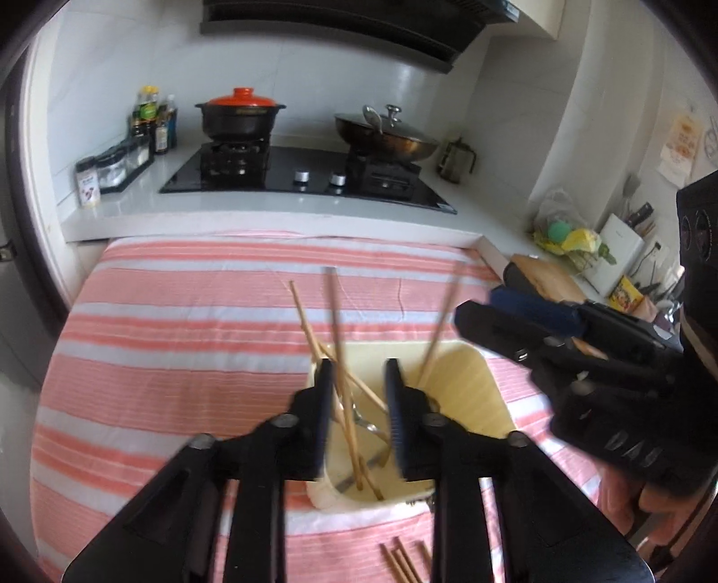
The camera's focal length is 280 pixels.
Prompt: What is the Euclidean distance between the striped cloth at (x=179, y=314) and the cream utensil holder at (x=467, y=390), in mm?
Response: Approximately 365mm.

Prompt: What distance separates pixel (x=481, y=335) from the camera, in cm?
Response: Approximately 11.7cm.

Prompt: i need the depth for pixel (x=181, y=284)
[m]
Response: Approximately 0.363m.

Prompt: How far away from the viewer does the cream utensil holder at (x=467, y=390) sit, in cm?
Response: Approximately 23.9cm.

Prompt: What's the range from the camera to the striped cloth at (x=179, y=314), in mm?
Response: Approximately 324mm.

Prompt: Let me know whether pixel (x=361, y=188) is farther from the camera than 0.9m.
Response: No.

